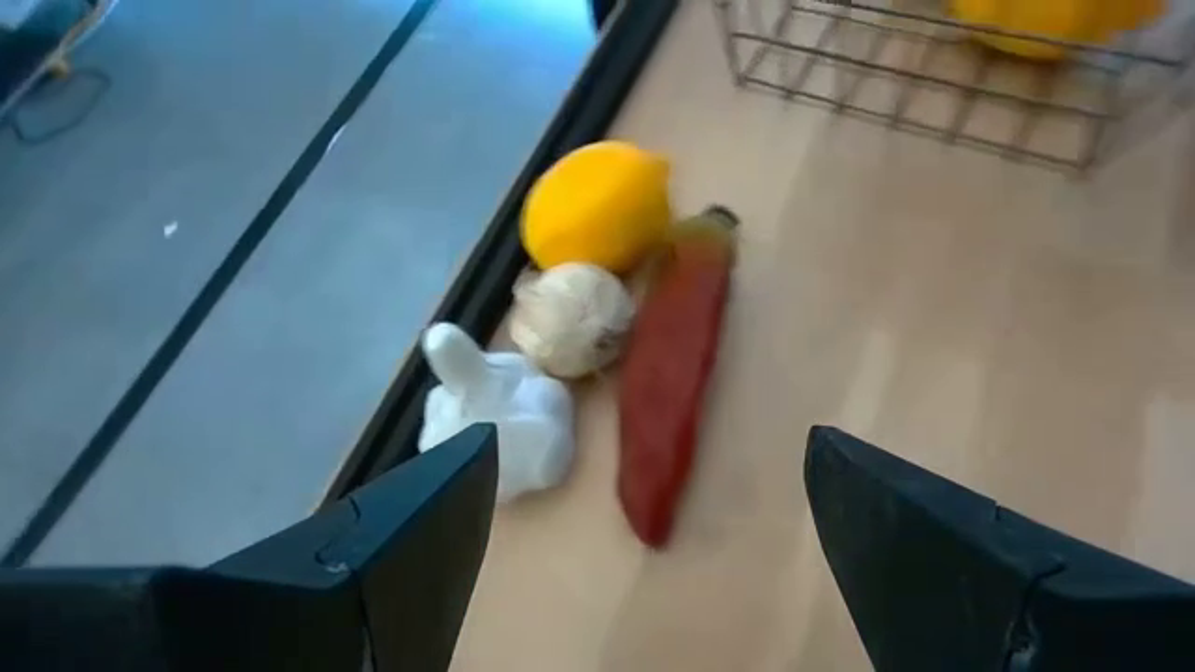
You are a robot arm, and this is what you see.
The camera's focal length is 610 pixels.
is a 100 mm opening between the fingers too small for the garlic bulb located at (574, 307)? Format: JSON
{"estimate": false}

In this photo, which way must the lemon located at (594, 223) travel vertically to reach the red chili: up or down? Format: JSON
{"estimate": "down"}

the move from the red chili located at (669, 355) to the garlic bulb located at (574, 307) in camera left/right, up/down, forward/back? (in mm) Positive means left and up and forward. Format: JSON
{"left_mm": 34, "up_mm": 18, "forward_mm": 5}

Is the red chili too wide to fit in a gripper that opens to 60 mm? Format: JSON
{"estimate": false}

